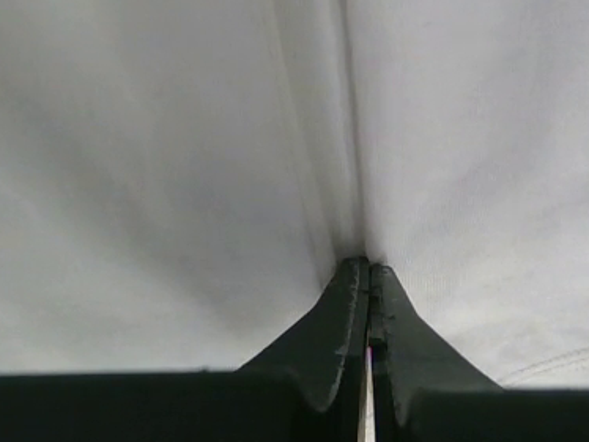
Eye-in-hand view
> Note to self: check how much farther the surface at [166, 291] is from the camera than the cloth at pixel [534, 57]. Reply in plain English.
Something like 0.020m.
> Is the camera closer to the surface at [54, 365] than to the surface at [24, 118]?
nope
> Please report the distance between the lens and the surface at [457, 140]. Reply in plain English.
About 0.131m from the camera.
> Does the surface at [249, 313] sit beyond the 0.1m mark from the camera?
yep
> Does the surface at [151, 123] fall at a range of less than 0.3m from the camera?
yep
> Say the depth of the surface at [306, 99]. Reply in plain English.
Around 0.122m.
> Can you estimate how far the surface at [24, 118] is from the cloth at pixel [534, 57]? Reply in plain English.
About 0.100m.
